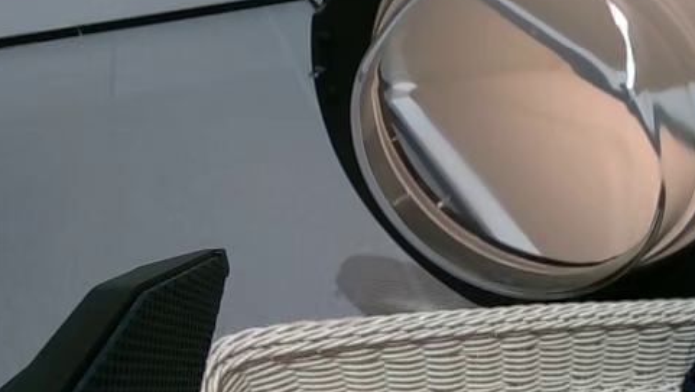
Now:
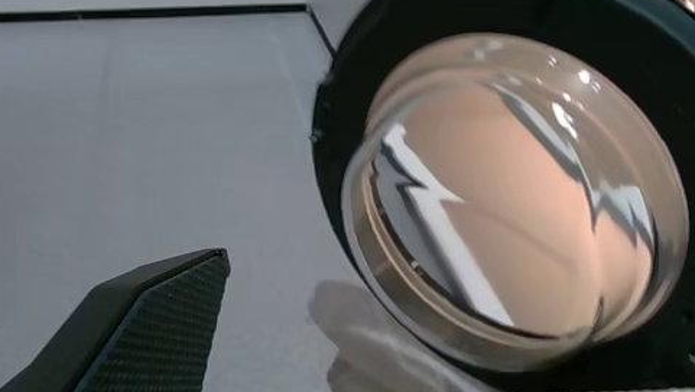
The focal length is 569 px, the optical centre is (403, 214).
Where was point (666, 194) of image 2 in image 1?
out of view
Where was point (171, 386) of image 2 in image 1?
on the gripper
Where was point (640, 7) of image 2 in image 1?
out of view
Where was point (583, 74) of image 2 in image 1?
out of view
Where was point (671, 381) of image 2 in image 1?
out of view
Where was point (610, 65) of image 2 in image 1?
out of view
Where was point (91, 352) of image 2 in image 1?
on the gripper
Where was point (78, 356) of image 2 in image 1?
on the gripper
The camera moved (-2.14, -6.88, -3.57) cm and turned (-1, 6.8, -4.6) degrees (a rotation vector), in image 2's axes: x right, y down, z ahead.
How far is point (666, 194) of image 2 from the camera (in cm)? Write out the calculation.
In image 1: out of view, so can't triangulate
Estimated depth ≈ 37.2 cm
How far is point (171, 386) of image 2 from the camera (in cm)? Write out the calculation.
In image 1: it moves with the camera, so can't triangulate
Estimated depth ≈ 8.8 cm
